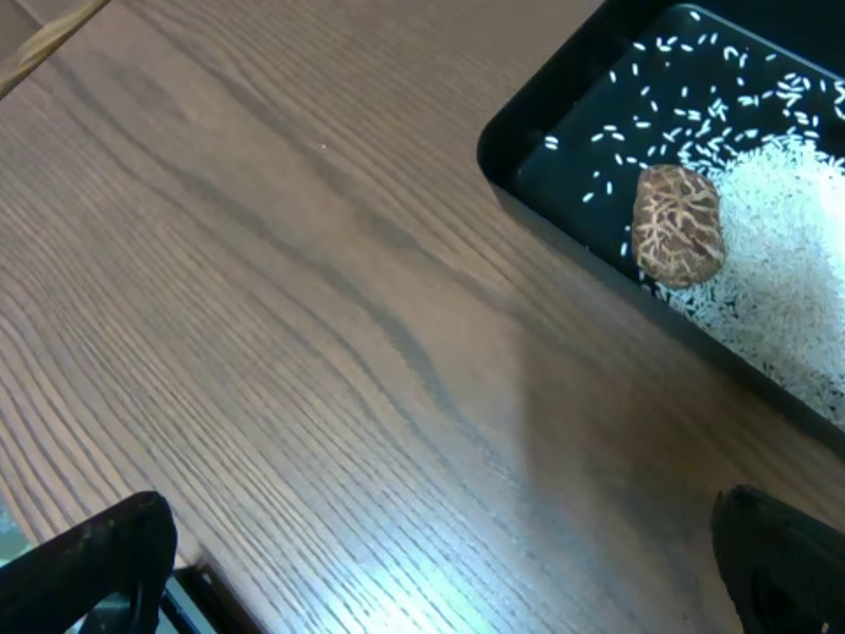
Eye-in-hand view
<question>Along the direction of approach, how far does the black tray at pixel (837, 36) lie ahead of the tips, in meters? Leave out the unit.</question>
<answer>0.249</answer>
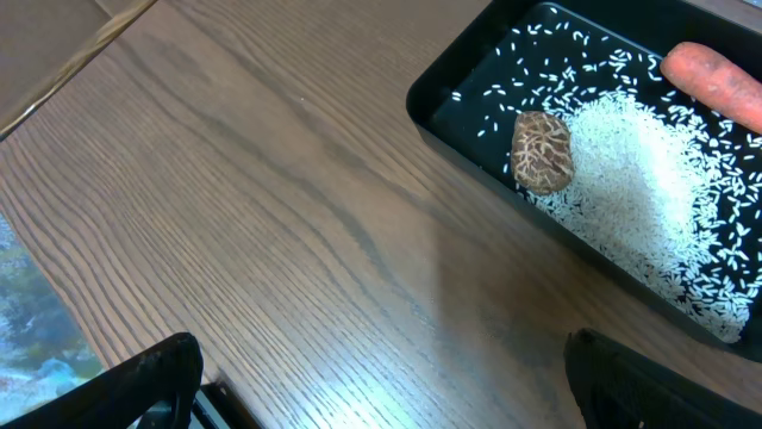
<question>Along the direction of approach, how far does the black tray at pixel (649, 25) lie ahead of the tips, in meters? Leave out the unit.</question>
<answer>0.249</answer>
